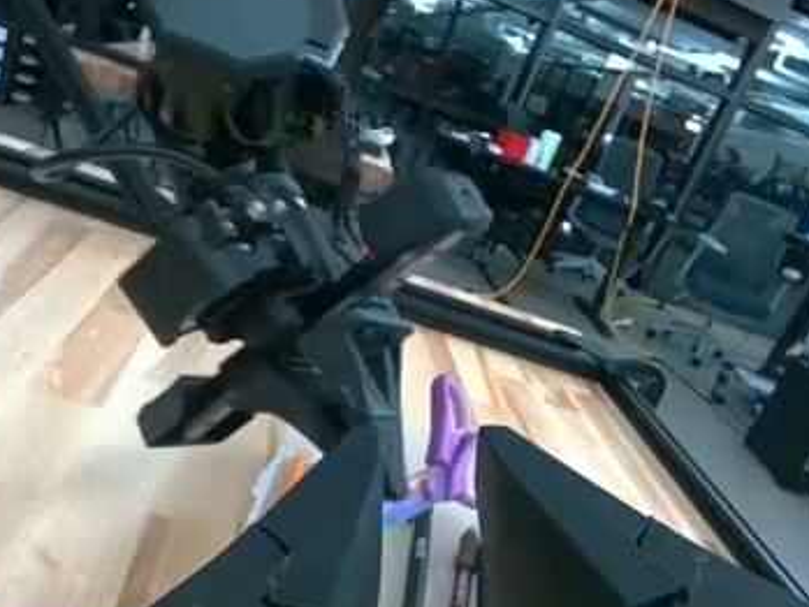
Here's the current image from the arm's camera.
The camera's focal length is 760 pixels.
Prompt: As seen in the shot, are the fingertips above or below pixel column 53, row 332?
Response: Below

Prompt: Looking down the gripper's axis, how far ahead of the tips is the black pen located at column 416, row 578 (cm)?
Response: ~22.5 cm

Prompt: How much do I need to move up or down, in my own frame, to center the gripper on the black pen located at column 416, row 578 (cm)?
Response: Down 19.7 cm

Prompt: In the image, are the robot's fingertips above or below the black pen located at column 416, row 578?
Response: Above

